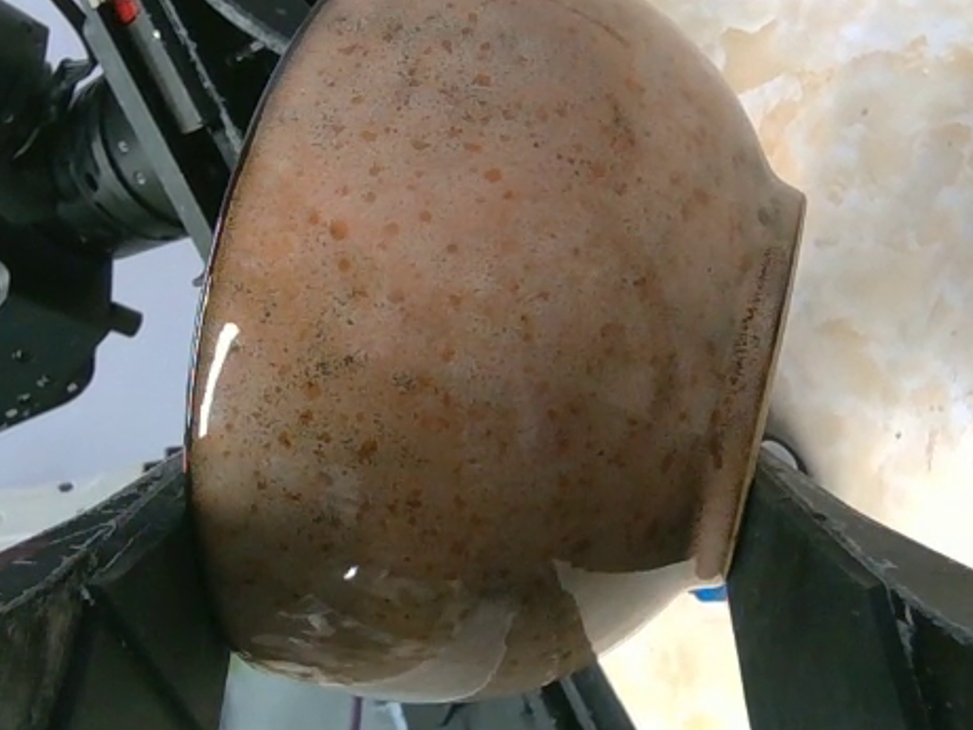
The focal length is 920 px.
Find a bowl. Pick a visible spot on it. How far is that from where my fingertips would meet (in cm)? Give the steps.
Where the fingertips would meet: at (480, 457), depth ~ 14.9 cm
Bowl: at (494, 304), depth ~ 10.4 cm
Ahead = object depth - fingertip depth = 10.4 - 14.9 = -4.5 cm
Right of the fingertips ~ 0.3 cm
Down from the fingertips ~ -2.3 cm
Total distance = sqrt(ahead**2 + right**2 + down**2) = sqrt((-4.5)**2 + 0.3**2 + (-2.3)**2) = 5.1 cm
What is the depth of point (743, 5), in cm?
36.6
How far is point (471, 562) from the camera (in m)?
0.106
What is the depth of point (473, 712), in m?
0.457
